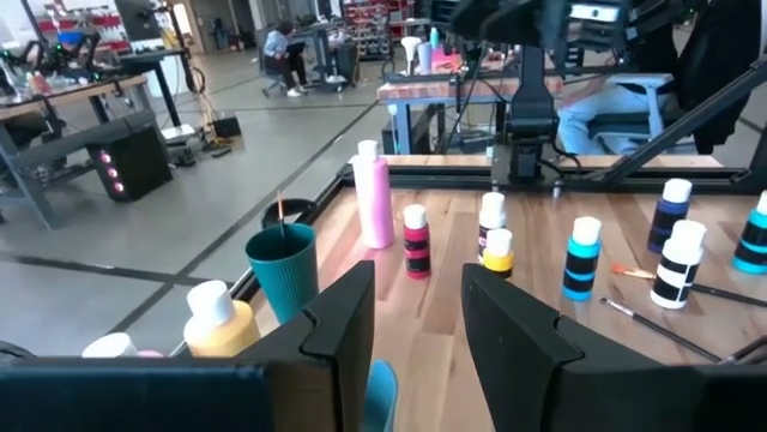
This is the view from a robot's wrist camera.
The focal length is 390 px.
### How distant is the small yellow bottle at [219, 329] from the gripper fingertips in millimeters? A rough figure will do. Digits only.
217

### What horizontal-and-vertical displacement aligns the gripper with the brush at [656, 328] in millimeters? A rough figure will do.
right by 278; down by 194

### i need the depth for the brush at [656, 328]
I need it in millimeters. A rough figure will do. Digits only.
412

